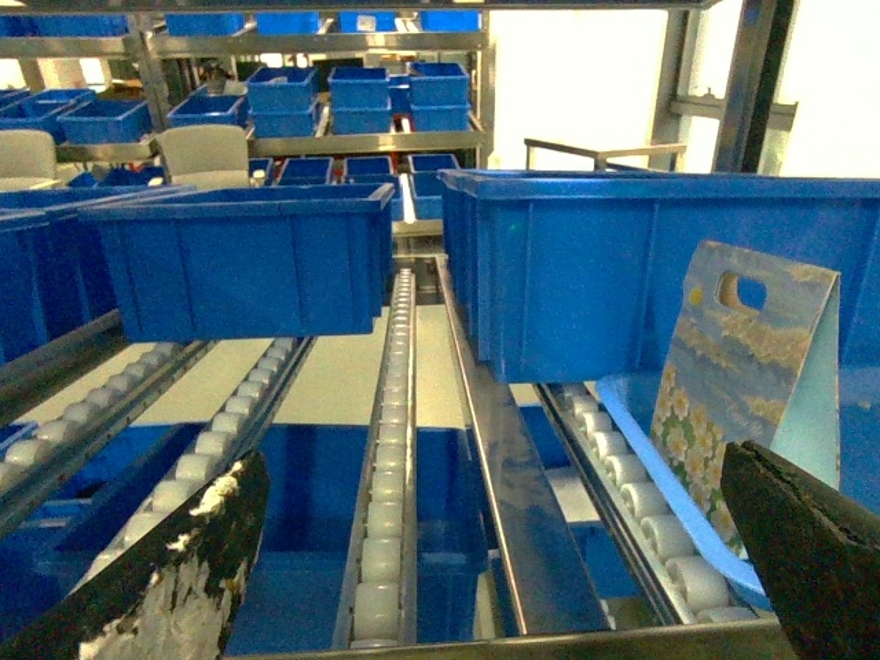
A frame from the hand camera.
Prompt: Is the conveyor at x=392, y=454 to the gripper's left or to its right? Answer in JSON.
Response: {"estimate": "left"}

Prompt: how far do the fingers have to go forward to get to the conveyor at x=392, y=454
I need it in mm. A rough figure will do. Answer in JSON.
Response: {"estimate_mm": 240}

